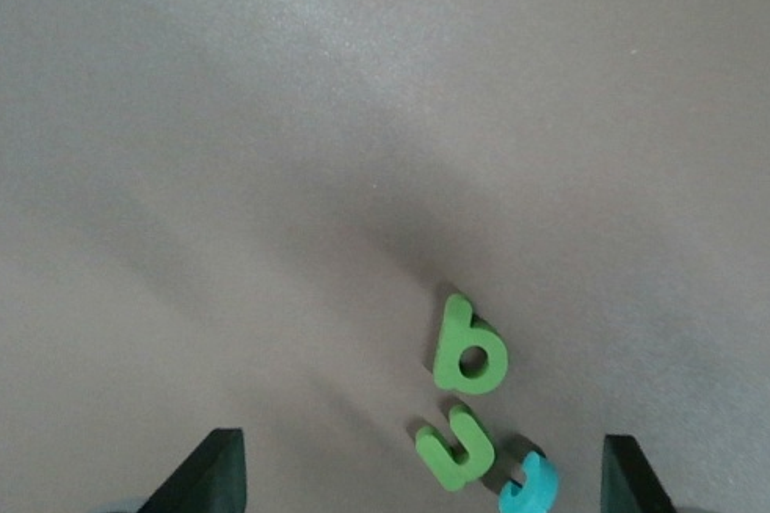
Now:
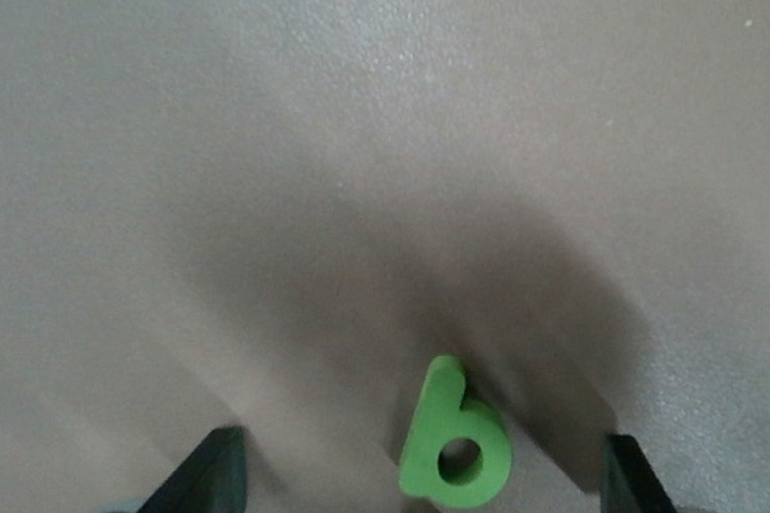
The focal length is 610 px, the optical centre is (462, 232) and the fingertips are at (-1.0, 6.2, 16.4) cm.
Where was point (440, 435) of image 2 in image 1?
[459, 345]
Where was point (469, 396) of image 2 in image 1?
[476, 317]
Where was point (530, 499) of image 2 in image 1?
[524, 386]
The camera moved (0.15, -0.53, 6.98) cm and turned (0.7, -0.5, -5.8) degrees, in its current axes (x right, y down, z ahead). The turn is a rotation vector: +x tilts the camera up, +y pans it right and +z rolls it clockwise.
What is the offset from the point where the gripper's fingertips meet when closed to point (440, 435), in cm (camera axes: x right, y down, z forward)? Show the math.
Match in image 1: (459, 345)
Lens distortion: small
Corrected for the turn = (459, 345) rotated by (-0.7, 0.5, 5.8) degrees = (453, 352)
Disparity in y = 352 - 435 = -83 px
Pixels from centre = 352 - 232 = 120 px
Depth = (focal length × move down - pixels from centre × move ahead) / disparity = (610 × (-0.53) - 120 × 6.98) / (-83) = (-323.3 - 837.6) / (-83) = -1160.9 / (-83) = 14.0 cm
Right of the camera = (x - centre x) × depth / focal length = (440 - 462) × 14.0 / 610 = -0.5 cm
Down from the camera = (y - centre y) × depth / focal length = (435 - 232) × 14.0 / 610 = 4.7 cm
Offset = (right, down, depth) - fingertips = (-0.5, 4.7, 14.0) - (-1.0, 6.2, 16.4) = (0.5, -1.5, -2.4) cm
Between the fingers? maybe
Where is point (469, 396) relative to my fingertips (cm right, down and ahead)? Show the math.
Match in image 1: (476, 317)
Lens distortion: small
Corrected for the turn = (476, 317) rotated by (-0.7, 0.5, 5.8) degrees = (472, 326)
Disparity in y = 326 - 396 = -70 px
Pixels from centre = 326 - 232 = 94 px
Depth = (focal length × move down - pixels from centre × move ahead) / disparity = (610 × (-0.53) - 94 × 6.98) / (-70) = (-323.3 - 656.12) / (-70) = -979.42 / (-70) = 14.0 cm
Right of the camera = (x - centre x) × depth / focal length = (469 - 462) × 14.0 / 610 = 0.2 cm
Down from the camera = (y - centre y) × depth / focal length = (396 - 232) × 14.0 / 610 = 3.8 cm
Offset = (right, down, depth) - fingertips = (0.2, 3.8, 14.0) - (-1.0, 6.2, 16.4) = (1.2, -2.4, -2.4) cm
Between the fingers? no
